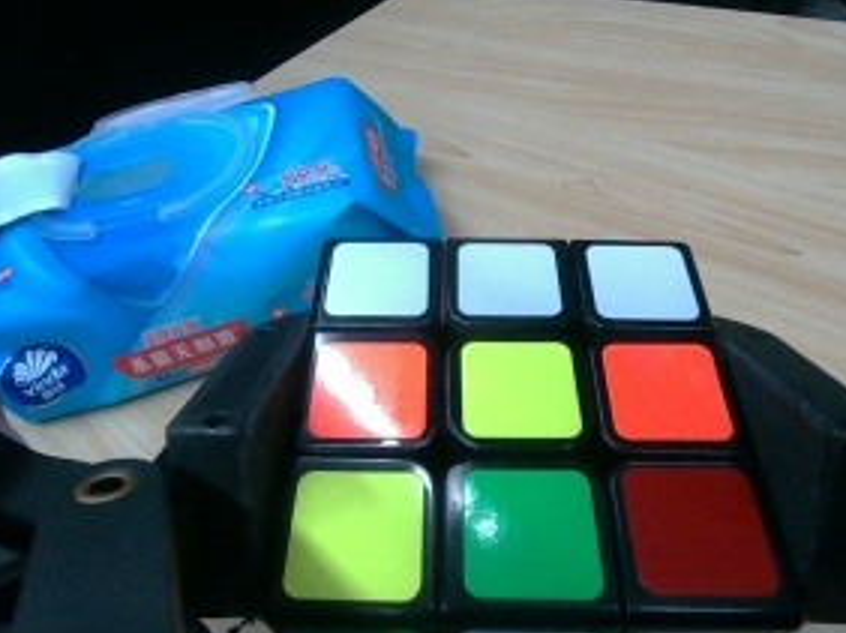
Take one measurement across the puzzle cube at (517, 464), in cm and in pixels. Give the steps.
True size: about 5.0 cm
Edges: (291, 461), (756, 469)
Size in the image = sqrt((756 - 291)^2 + (469 - 461)^2) = 465 px
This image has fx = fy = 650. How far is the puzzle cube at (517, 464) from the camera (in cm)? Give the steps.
Depth = focal length * true size / size in the image = 650 * 5.0 / 465 = 7.0 cm
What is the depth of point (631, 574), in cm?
6.1
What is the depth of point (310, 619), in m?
0.06
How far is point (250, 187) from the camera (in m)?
0.26
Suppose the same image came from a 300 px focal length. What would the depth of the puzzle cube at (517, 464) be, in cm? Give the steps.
Depth = focal length * true size / size in the image = 300 * 5.0 / 465 = 3.2 cm
